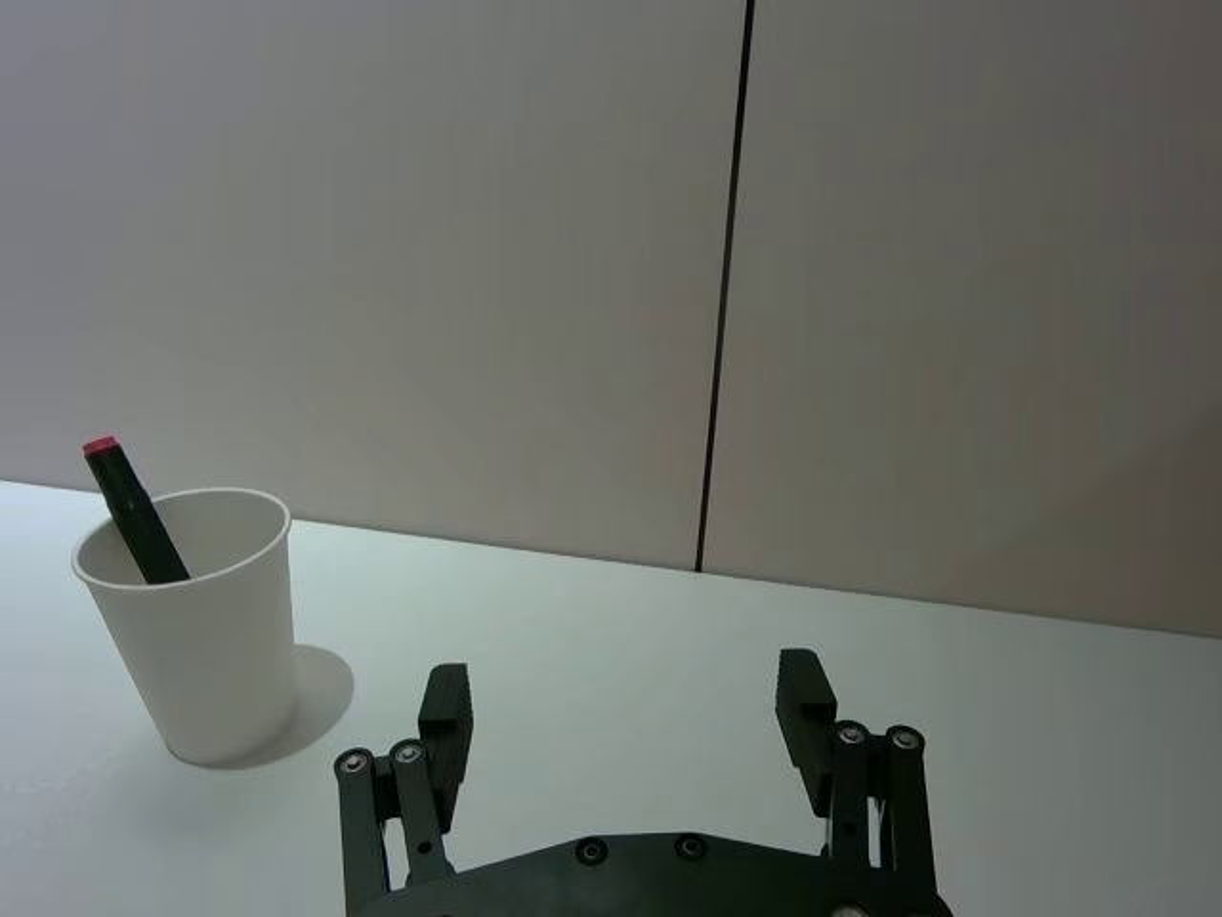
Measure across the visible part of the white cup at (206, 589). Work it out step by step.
Actual size ≈ 12.9 cm
Edges: (159, 499), (280, 729)
Size in the image = √((280 - 159)² + (729 - 499)²) = 260 px
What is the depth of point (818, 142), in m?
0.400
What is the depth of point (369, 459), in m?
0.542
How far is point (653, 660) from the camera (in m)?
0.445
